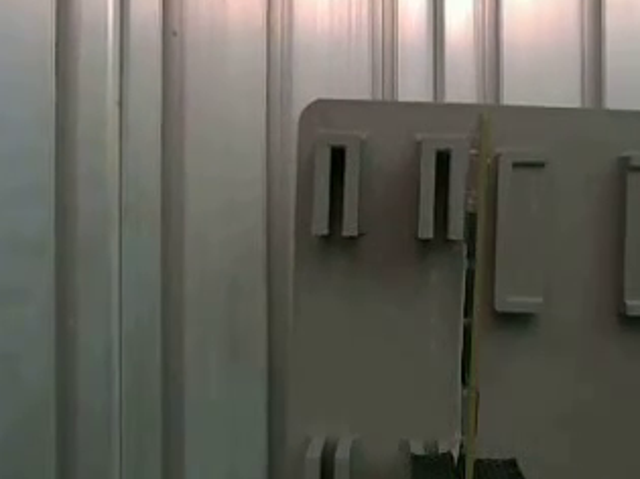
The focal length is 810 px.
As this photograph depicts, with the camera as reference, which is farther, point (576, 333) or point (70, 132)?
point (70, 132)

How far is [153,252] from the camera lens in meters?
0.312

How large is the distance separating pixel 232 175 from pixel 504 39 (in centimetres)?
11.5

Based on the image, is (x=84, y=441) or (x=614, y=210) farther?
(x=84, y=441)

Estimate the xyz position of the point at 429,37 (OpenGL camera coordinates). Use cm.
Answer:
(4.2, 7.7, -29.9)

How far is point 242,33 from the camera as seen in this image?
305 millimetres

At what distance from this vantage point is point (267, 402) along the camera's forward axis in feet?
1.015

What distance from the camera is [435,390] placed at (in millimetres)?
297

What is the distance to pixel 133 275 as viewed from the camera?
0.312 m

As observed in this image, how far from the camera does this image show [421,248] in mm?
294

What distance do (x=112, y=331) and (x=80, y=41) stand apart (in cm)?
11.0

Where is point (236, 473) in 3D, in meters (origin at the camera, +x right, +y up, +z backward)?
(-0.030, -0.087, -0.312)

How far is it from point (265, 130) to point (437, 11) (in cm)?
8.0

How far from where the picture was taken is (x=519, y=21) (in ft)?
0.969

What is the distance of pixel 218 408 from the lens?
0.311m

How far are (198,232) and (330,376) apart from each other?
2.87 inches

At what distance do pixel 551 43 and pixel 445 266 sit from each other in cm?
9.4

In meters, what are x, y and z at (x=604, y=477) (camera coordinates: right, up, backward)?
(0.105, -0.088, -0.294)

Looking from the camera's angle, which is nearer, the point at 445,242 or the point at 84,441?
the point at 445,242

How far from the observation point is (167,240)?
1.021 feet

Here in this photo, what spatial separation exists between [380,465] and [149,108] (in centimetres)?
15.8
